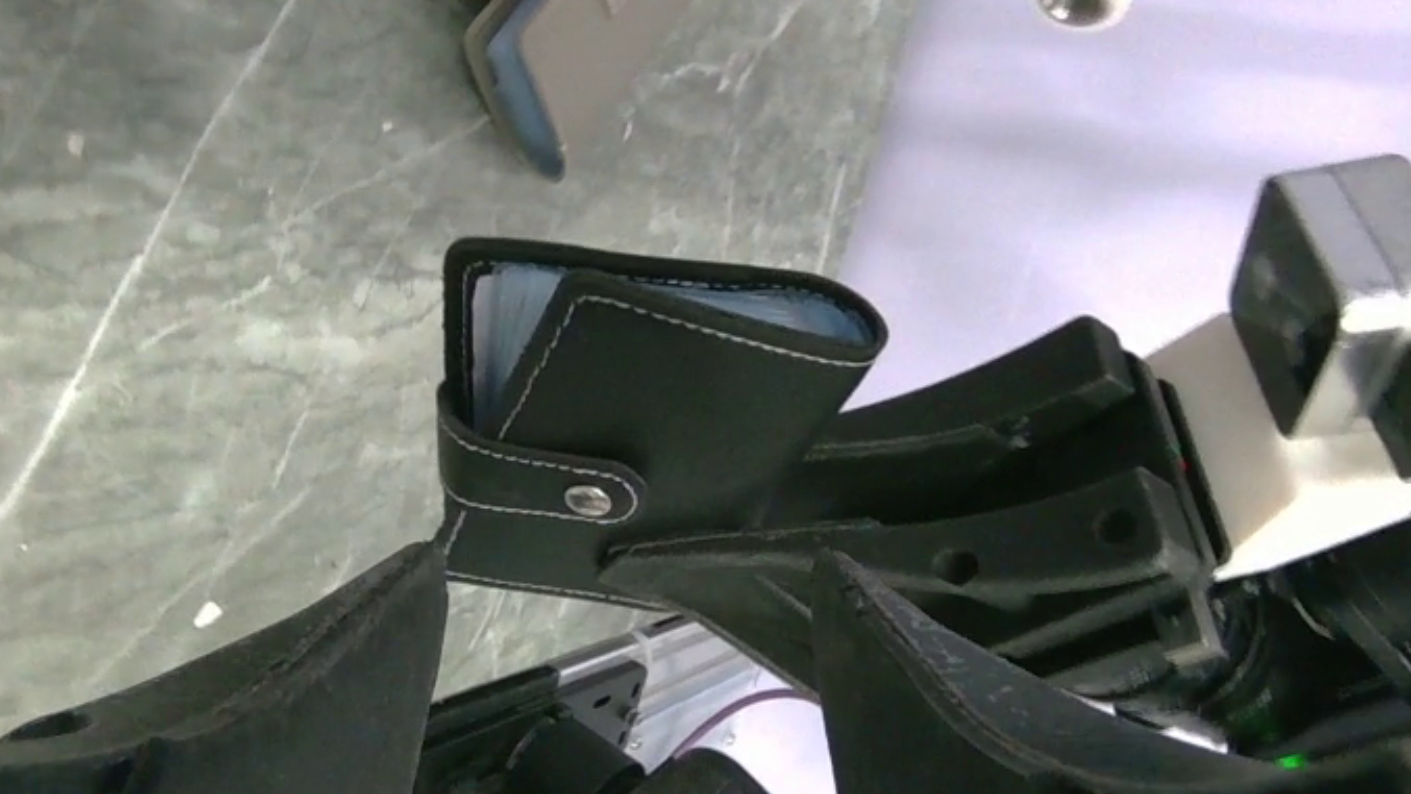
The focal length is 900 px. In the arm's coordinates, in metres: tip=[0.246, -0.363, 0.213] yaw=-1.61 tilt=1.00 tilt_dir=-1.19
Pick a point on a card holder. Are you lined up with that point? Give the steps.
Card holder: at (572, 28)
Spot straight below the gripper: (60, 307)
Gap right in the image ≈ 0.166 m
Gap up in the image ≈ 0.062 m
Image right, in the arm's axes = (cos(yaw), sin(yaw)) = (cos(-1.61), sin(-1.61)) = (-0.039, -0.999)
Image up, in the arm's axes = (-sin(yaw), cos(yaw)) = (0.999, -0.039)
Move = gap right × image right + gap up × image up = 0.166 × (-0.039, -0.999) + 0.062 × (0.999, -0.039) = (0.055, -0.168) m
Goal = tip + move = (0.246, -0.363) + (0.055, -0.168) = (0.301, -0.531) m
Length of the move = √(0.055² + (-0.168)²) = 0.177 m
Lined up (within 0.02 m)? 0.177 ≥ 0.02, so no
